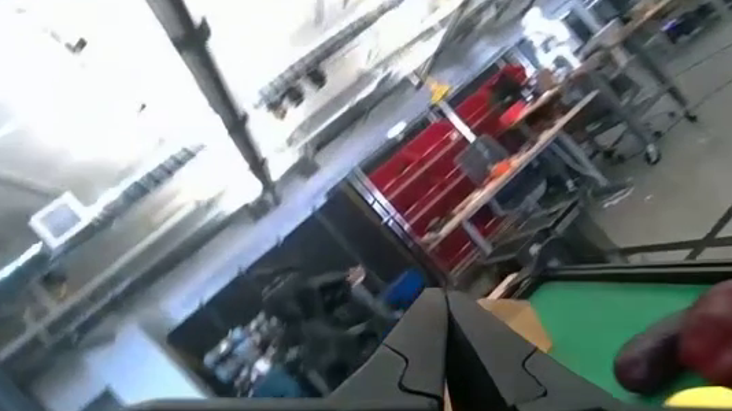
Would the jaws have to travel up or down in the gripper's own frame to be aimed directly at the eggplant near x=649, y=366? Down.
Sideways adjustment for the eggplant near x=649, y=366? Right by 20.1 cm.
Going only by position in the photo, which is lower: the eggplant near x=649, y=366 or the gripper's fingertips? The eggplant near x=649, y=366.
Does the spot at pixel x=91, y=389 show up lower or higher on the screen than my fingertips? Lower.
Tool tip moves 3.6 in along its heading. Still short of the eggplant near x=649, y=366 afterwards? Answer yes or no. Yes.
